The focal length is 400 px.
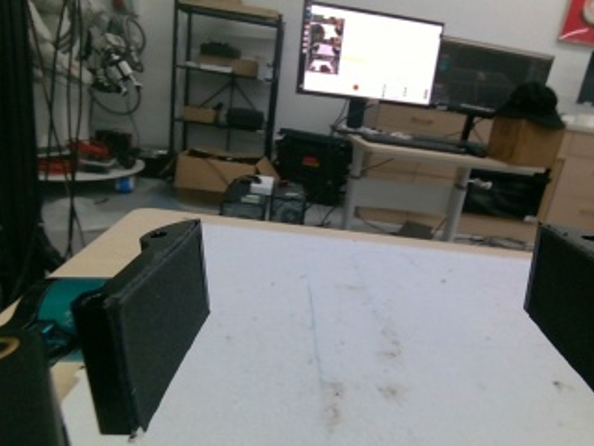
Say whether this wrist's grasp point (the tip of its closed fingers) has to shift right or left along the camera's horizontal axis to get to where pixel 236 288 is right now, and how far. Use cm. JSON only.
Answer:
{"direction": "left", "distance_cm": 7.1}

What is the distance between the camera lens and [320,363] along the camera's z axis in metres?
0.275

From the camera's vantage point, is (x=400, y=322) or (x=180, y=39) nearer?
(x=400, y=322)

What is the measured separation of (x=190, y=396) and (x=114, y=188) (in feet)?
9.259

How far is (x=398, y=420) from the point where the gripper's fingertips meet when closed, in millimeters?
167

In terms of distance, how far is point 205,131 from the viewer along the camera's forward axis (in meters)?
3.304

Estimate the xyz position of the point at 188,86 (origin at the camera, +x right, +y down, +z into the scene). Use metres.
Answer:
(-0.877, -1.111, 3.346)

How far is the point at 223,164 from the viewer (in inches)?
100.20

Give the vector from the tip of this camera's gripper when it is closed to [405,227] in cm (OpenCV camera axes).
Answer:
(71.4, 2.4, 255.6)

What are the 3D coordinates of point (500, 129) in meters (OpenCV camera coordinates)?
(0.850, -0.392, 1.622)

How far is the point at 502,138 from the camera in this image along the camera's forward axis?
1617 mm

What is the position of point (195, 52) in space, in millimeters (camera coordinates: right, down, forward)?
(-794, -1344, 3245)

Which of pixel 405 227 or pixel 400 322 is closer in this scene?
pixel 400 322

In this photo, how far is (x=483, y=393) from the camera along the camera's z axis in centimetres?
26.2

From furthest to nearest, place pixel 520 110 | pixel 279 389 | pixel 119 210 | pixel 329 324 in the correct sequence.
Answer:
pixel 119 210 → pixel 520 110 → pixel 329 324 → pixel 279 389

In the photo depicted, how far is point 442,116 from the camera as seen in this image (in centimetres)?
262.6

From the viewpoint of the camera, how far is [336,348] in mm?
293

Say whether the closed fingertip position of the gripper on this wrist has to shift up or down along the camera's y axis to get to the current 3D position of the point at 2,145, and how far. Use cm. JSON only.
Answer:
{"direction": "up", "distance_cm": 20.2}

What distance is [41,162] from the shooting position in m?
2.512

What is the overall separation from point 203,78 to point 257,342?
338.1 centimetres

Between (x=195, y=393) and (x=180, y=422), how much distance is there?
23mm

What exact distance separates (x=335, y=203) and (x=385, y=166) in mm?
496

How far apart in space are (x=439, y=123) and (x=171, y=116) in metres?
1.959

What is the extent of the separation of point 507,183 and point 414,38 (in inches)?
60.09

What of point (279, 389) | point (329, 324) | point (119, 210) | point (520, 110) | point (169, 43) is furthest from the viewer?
point (169, 43)

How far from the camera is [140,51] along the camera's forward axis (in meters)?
3.133

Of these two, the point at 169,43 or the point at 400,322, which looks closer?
the point at 400,322
